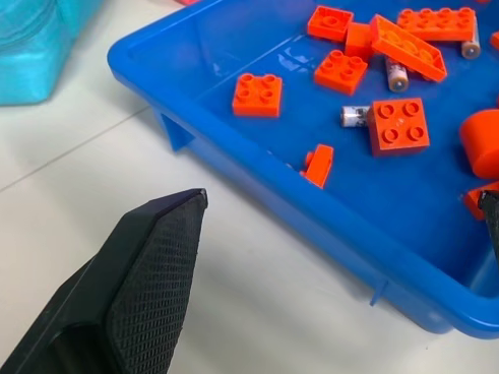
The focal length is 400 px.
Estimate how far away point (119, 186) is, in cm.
23.6
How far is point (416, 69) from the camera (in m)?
0.287
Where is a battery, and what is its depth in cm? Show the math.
Pixel: (353, 115)
Edge pixels: (340, 116), (366, 116)
Size in pixels = 366 − 340 = 26 px
Physical size ≈ 1.6 cm
Depth = focal length × physical size / size in pixels = 400 × 1.6 / 26 = 24.6 cm
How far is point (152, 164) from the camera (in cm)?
24.7
